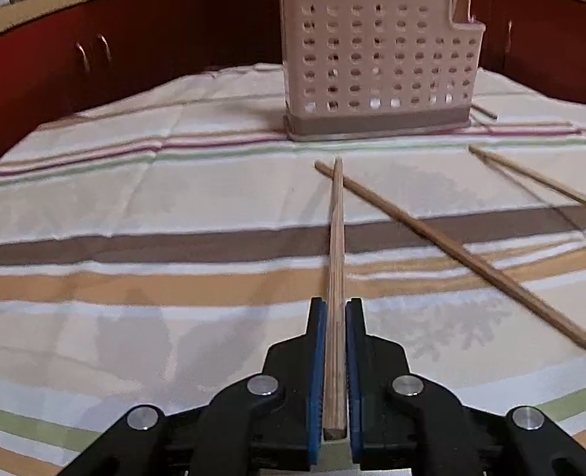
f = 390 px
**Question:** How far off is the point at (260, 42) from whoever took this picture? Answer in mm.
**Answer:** ~882mm.

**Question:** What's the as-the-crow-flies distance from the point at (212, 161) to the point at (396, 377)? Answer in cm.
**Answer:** ~27cm.

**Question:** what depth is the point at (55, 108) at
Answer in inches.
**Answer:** ~24in.

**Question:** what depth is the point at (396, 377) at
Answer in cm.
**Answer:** ~8cm.

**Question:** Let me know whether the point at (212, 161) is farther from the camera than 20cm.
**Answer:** Yes.

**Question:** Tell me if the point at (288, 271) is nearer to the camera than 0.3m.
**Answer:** Yes.

